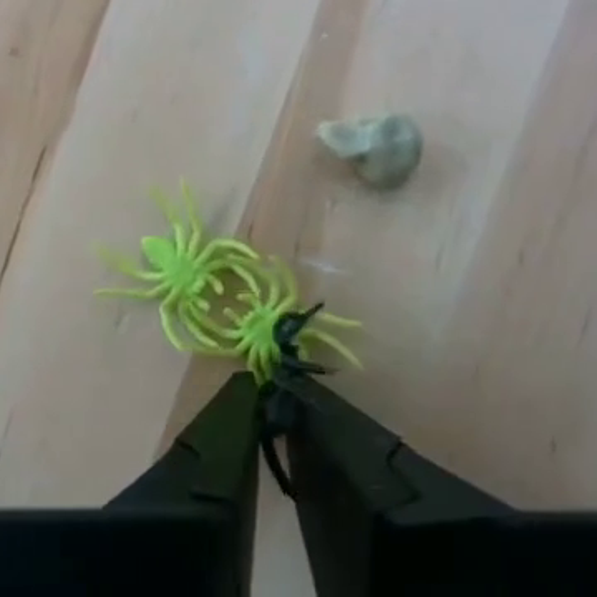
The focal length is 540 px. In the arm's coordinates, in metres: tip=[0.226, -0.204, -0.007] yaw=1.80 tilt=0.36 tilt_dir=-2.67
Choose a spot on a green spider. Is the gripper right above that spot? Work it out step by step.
Green spider: at (188, 259)
Spot straight below the gripper: (273, 396)
Error right in the picture ≈ -0.017 m
Error up in the picture ≈ 0.028 m
Picture right, in the arm's axes = (cos(yaw), sin(yaw)) = (cos(1.80), sin(1.80)) = (-0.227, 0.974)
Picture up, in the arm's axes = (-sin(yaw), cos(yaw)) = (-0.974, -0.227)
Move = error right × picture right + error up × picture up = -0.017 × (-0.227, 0.974) + 0.028 × (-0.974, -0.227) = (-0.023, -0.023) m
New position = tip + move = (0.226, -0.204) + (-0.023, -0.023) = (0.203, -0.227) m
Distance to move = √((-0.023)² + (-0.023)²) = 0.033 m
Lined up (within 0.02 m)? 0.033 ≥ 0.02, so no
